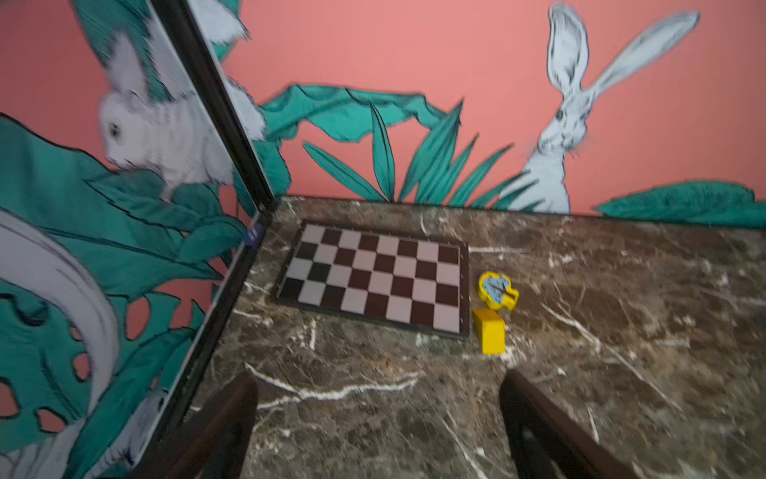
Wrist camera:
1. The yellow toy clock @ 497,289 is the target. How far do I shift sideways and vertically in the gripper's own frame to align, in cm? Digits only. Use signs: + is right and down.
[17.8, 16.1]
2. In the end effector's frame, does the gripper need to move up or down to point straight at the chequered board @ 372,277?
down
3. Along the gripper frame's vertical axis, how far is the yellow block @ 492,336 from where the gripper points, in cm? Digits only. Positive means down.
18.6
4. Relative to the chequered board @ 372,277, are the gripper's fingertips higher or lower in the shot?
lower
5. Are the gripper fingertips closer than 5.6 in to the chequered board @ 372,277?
no
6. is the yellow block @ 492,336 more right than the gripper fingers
yes
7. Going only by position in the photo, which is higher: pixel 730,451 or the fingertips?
the fingertips
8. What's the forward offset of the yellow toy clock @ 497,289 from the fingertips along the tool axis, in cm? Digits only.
25.9
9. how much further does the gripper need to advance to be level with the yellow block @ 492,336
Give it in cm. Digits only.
19.8
